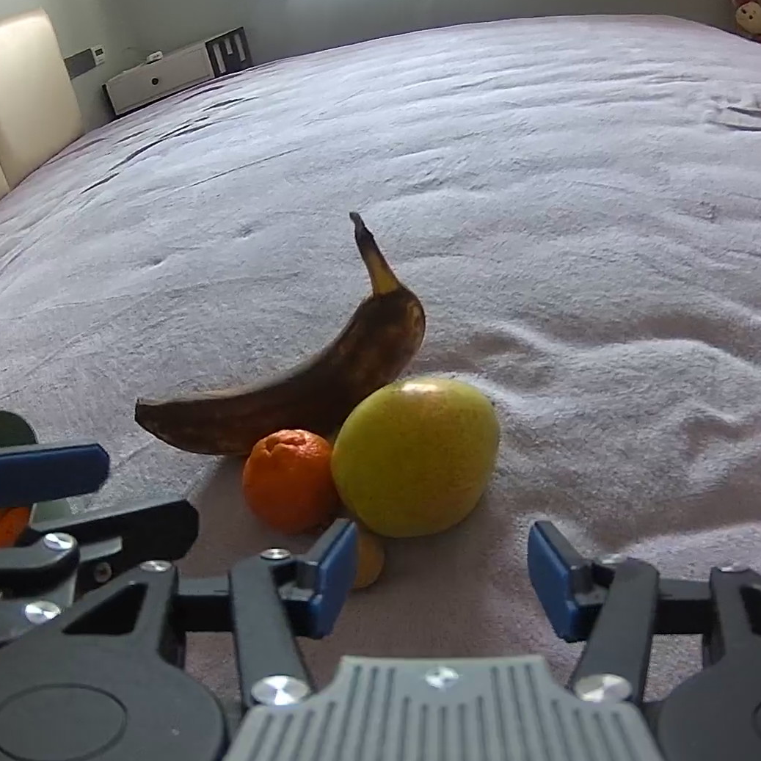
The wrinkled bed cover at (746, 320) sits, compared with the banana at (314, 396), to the right in the photo.
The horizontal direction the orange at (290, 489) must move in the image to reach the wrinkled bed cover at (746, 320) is right.
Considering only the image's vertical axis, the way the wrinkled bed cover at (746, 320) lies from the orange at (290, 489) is up.
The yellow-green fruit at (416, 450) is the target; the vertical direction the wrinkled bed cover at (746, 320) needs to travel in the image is down.
